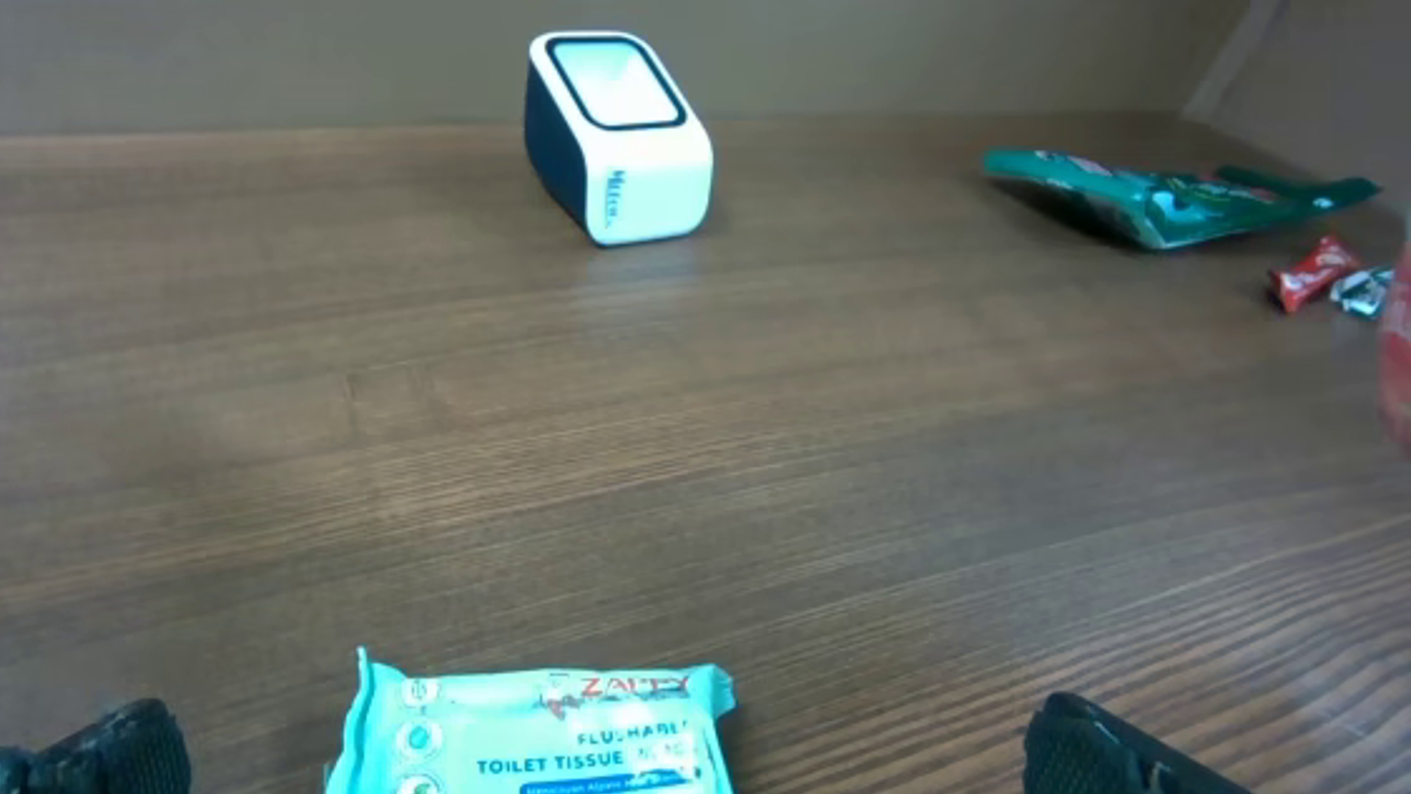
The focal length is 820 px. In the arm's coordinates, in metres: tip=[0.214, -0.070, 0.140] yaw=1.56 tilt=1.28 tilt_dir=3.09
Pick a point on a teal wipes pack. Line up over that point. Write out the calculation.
Teal wipes pack: at (533, 782)
Where the gripper would land: below the picture
Offset right in the picture: about -0.003 m
Offset up in the picture: about 0.054 m
Picture right, in the arm's axes = (cos(yaw), sin(yaw)) = (cos(1.56), sin(1.56)) = (0.011, 1.000)
Picture up, in the arm's axes = (-sin(yaw), cos(yaw)) = (-1.000, 0.011)
Move = offset right * picture right + offset up * picture up = -0.003 * (0.011, 1.000) + 0.054 * (-1.000, 0.011) = (-0.054, -0.002) m
Goal = tip + move = (0.214, -0.070) + (-0.054, -0.002) = (0.160, -0.072) m
Length of the move = sqrt((-0.054)^2 + (-0.002)^2) = 0.054 m
Lined up already (within 0.02 m)? 0.054 >= 0.02, so no
